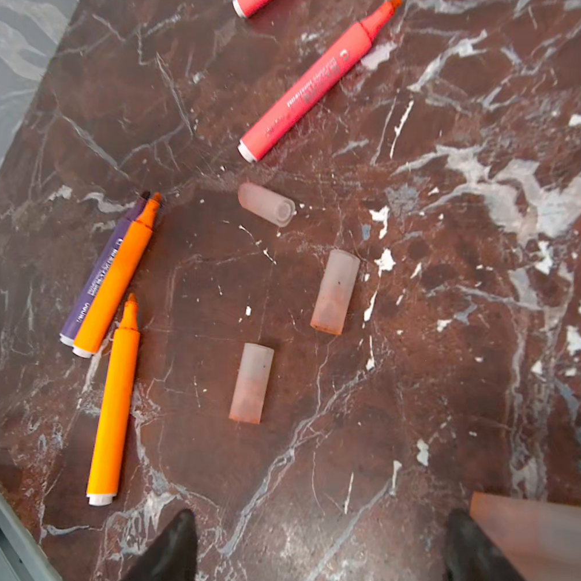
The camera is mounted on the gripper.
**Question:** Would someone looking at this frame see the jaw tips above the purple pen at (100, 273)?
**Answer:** no

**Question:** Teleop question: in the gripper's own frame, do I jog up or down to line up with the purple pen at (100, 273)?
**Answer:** down

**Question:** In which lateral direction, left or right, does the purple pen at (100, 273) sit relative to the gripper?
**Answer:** left

